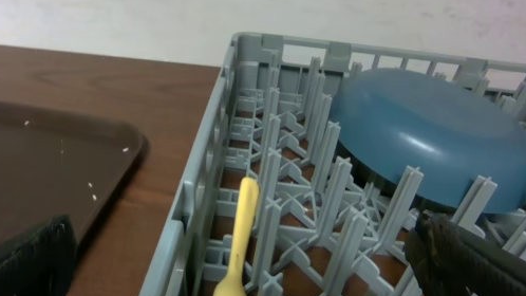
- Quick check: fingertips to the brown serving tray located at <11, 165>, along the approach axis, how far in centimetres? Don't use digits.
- twenty-two centimetres
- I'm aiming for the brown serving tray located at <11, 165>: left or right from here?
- left
